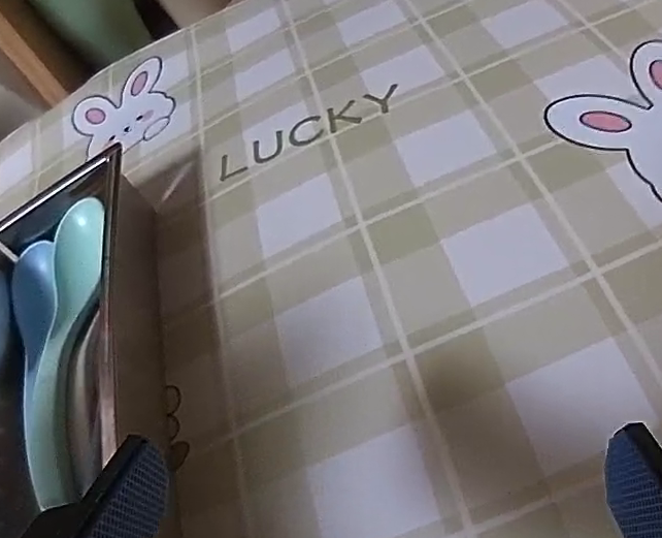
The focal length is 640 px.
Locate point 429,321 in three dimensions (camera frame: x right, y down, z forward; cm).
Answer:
(3.2, 1.7, 20.4)

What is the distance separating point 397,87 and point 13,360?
0.218 metres

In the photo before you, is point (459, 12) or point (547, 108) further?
point (459, 12)

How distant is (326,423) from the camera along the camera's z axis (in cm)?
19.7

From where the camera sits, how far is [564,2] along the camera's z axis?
0.277 metres

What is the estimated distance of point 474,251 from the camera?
0.213 metres

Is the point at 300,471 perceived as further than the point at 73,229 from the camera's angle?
No

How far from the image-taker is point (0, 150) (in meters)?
0.437

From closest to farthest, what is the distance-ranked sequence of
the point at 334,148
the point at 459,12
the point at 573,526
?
the point at 573,526 < the point at 334,148 < the point at 459,12

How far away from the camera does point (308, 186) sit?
10.54 inches

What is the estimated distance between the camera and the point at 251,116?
32.2 cm

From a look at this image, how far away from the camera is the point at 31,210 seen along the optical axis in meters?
0.293

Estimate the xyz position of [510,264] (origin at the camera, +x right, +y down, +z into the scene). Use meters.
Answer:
(0.059, -0.001, 0.204)

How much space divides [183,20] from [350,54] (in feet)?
0.740

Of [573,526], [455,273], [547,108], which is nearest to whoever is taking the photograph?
[573,526]

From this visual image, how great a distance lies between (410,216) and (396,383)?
0.068 metres

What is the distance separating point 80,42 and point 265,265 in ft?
0.996

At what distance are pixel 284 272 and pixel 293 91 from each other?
11.8 centimetres

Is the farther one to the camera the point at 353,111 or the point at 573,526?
the point at 353,111

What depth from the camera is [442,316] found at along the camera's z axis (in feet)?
0.666

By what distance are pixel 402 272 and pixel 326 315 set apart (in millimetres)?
31

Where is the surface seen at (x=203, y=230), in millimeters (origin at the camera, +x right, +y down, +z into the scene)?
(-57, -17, 281)

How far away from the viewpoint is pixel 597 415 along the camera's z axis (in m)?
0.162
